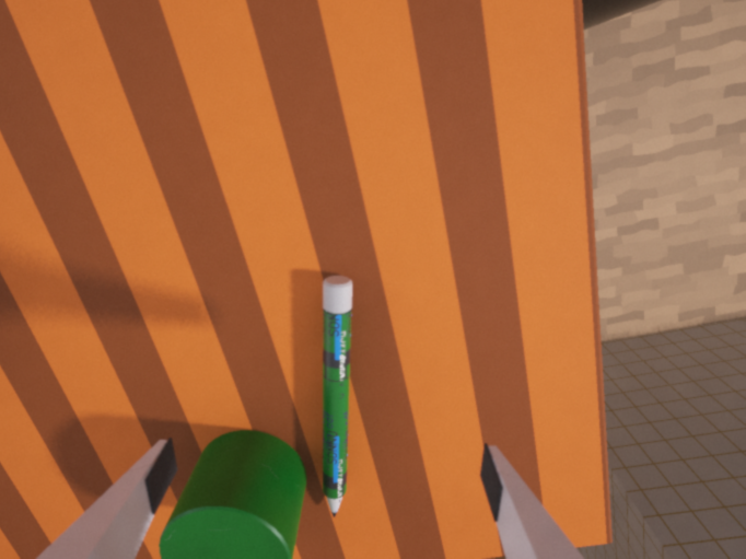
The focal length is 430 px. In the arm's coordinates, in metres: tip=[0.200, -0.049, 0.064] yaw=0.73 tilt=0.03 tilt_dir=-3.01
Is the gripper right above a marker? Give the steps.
Marker: pixel (336, 386)
Spot straight below the gripper: (340, 357)
Error right in the image ≈ -0.002 m
Error up in the image ≈ -0.014 m
Image right, in the arm's axes = (cos(yaw), sin(yaw)) = (cos(0.73), sin(0.73)) = (0.745, 0.667)
Image up, in the arm's axes = (-sin(yaw), cos(yaw)) = (-0.667, 0.745)
Move = error right · image right + error up · image up = -0.002 · (0.745, 0.667) + (-0.014) · (-0.667, 0.745) = (0.008, -0.012) m
Goal = tip + move = (0.200, -0.049) + (0.008, -0.012) = (0.208, -0.061) m
Length of the move = √(0.008² + (-0.012)²) = 0.014 m
Lined up (within 0.02 m)? 0.014 < 0.02, so yes
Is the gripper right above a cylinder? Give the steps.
Cylinder: pixel (239, 501)
Spot straight below the gripper: (340, 357)
Error right in the image ≈ -0.040 m
Error up in the image ≈ -0.051 m
Image right, in the arm's axes = (cos(yaw), sin(yaw)) = (cos(0.73), sin(0.73)) = (0.745, 0.667)
Image up, in the arm's axes = (-sin(yaw), cos(yaw)) = (-0.667, 0.745)
Move = error right · image right + error up · image up = -0.040 · (0.745, 0.667) + (-0.051) · (-0.667, 0.745) = (0.004, -0.065) m
Goal = tip + move = (0.200, -0.049) + (0.004, -0.065) = (0.204, -0.114) m
Length of the move = √(0.004² + (-0.065)²) = 0.065 m
Lined up (within 0.02 m)? 0.065 ≥ 0.02, so no
